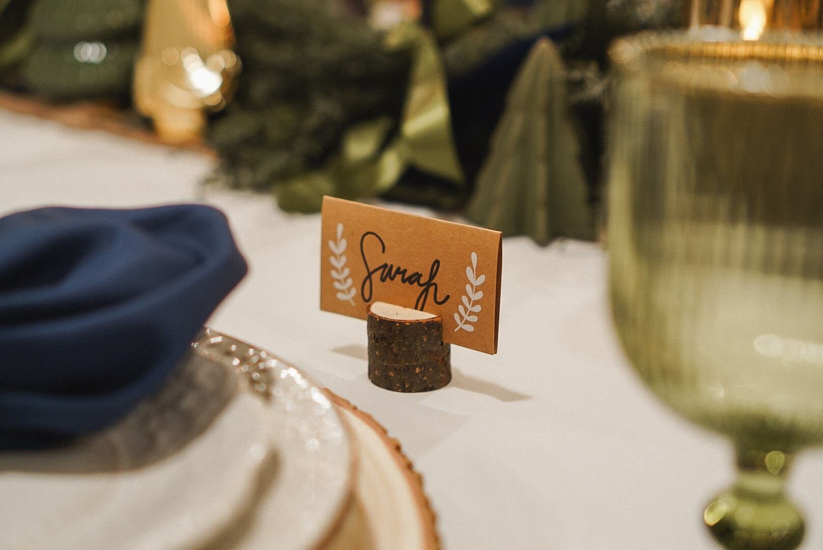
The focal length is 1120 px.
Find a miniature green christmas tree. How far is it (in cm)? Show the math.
Location: (535, 160)
Endpoints: (531, 237), (540, 39)
Size in pixels = √((540 - 531)² + (237 - 39)²) = 198 px
Real size ≈ 14.5 cm
Distance from the camera = focal length × real size / size in pixels = 1120 × 14.5 / 198 = 82.0 cm
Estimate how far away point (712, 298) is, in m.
0.401
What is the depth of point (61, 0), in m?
1.196
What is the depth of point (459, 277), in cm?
56.7
